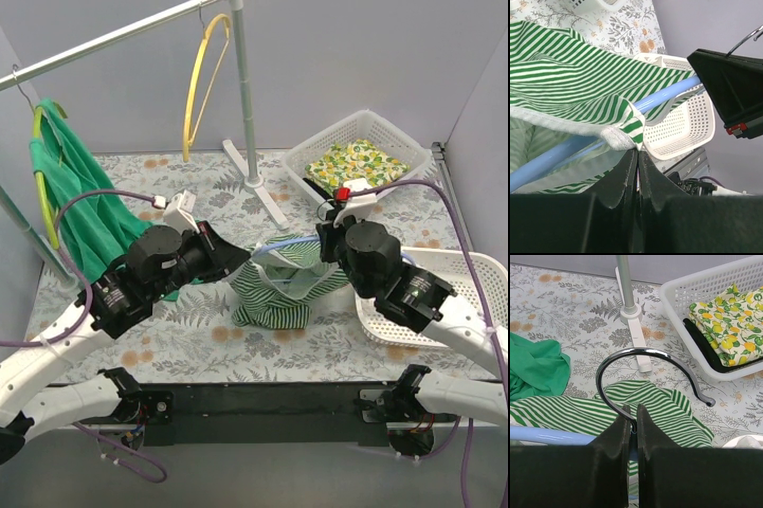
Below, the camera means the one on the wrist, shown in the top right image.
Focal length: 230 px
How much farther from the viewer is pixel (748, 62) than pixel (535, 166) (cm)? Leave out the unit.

7.5

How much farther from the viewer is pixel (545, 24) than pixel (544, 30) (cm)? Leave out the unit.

6.1

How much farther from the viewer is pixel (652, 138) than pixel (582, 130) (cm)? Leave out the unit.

46.4

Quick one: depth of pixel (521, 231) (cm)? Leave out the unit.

3.1

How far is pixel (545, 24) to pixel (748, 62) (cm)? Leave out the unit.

38.1

